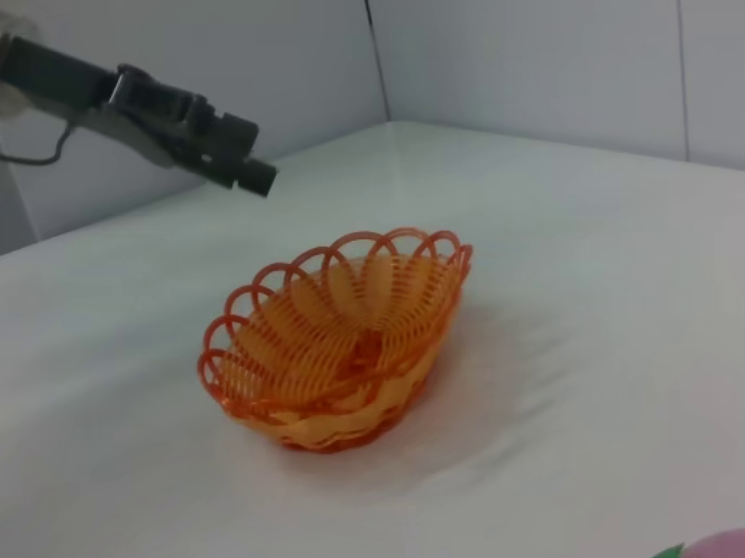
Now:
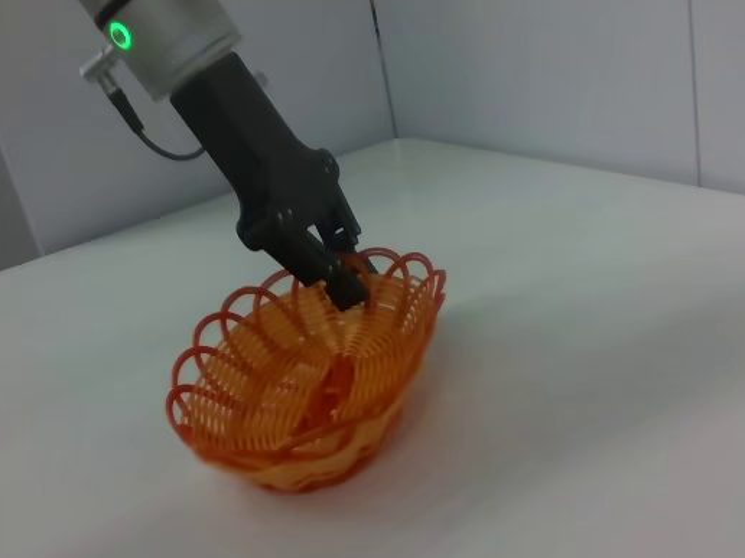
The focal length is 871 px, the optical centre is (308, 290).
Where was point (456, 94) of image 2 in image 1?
[450, 77]
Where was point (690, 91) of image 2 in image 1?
[681, 70]
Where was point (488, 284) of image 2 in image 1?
[492, 258]
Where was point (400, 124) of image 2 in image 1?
[393, 108]
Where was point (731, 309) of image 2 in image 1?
[728, 275]
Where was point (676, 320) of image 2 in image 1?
[676, 287]
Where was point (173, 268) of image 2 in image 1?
[178, 250]
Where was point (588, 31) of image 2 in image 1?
[581, 13]
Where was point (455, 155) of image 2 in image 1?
[449, 137]
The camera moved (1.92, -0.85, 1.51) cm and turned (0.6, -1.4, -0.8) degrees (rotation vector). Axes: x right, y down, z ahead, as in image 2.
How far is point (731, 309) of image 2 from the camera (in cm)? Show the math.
Match in image 1: (728, 275)
Lens distortion: small
Corrected for the turn = (728, 275) rotated by (-0.6, 1.4, 0.8) degrees = (755, 290)
Shift in x = 755 - 731 = 24 px
Pixels from centre = 755 - 308 = 447 px
Depth = (focal length · move right - pixels from centre · move ahead) / shift = (871 · 1.92 - 447 · 1.51) / 24 = (1672.32 - 674.97) / 24 = 997.35 / 24 = 41.6 cm
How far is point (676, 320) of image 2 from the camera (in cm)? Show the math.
Match in image 1: (676, 287)
Lens distortion: small
Corrected for the turn = (676, 287) rotated by (-0.6, 1.4, 0.8) degrees = (701, 301)
Shift in x = 701 - 676 = 25 px
Pixels from centre = 701 - 308 = 393 px
Depth = (focal length · move right - pixels from centre · move ahead) / shift = (871 · 1.92 - 393 · 1.51) / 25 = (1672.32 - 593.43) / 25 = 1078.89 / 25 = 43.2 cm
